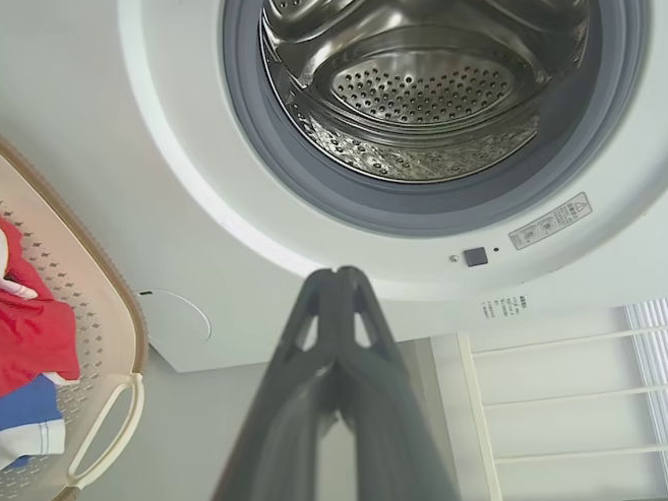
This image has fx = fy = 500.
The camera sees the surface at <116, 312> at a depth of 521 mm.
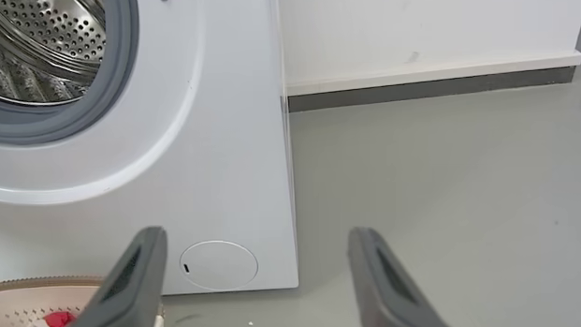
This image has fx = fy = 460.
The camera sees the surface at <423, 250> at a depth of 771 mm.
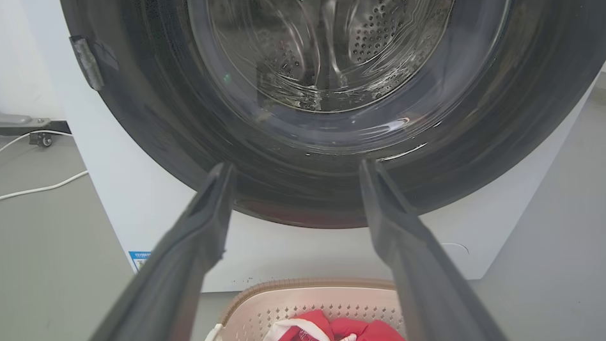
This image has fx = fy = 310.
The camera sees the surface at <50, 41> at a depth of 284 mm.
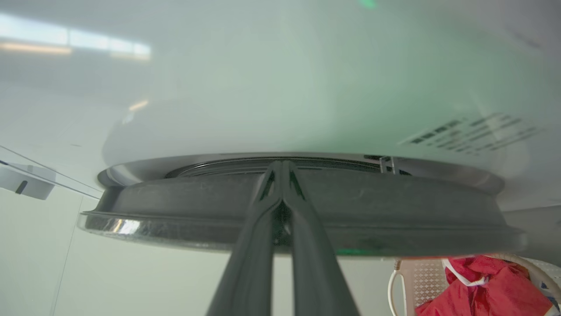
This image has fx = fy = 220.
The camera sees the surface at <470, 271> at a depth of 410 mm.
